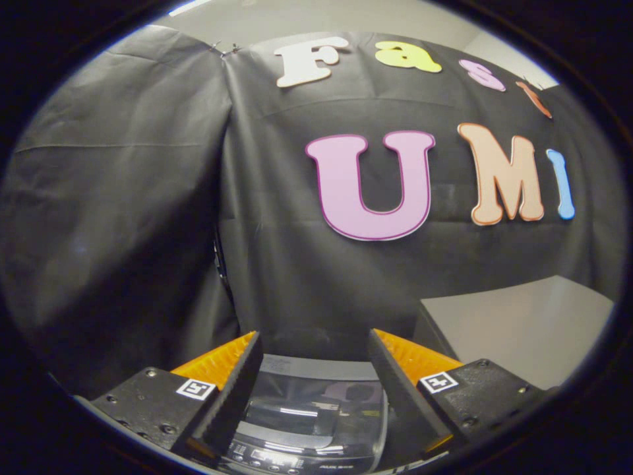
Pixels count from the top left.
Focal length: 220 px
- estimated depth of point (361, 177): 488 mm
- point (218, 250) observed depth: 523 mm
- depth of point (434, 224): 458 mm
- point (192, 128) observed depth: 402 mm
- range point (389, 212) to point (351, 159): 170 mm
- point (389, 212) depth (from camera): 481 mm
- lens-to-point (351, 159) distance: 482 mm
